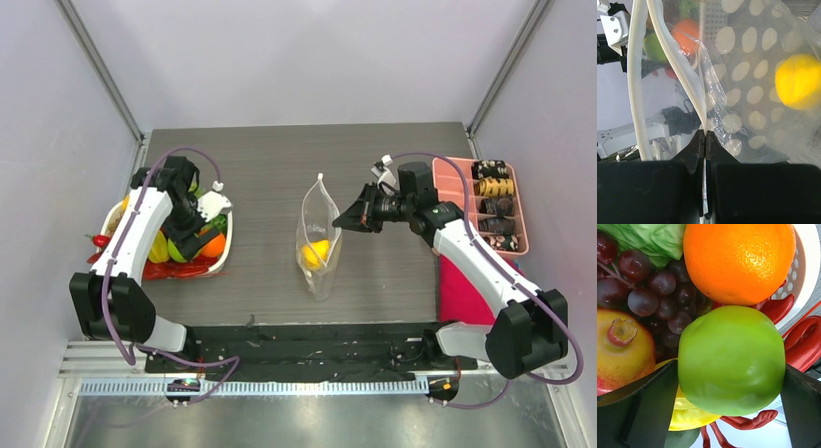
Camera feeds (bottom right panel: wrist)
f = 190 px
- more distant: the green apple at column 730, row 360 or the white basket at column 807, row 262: The white basket
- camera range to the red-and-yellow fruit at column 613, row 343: 4.6 inches
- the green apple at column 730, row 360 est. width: 2.7 inches
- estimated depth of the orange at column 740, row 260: 4.2 inches
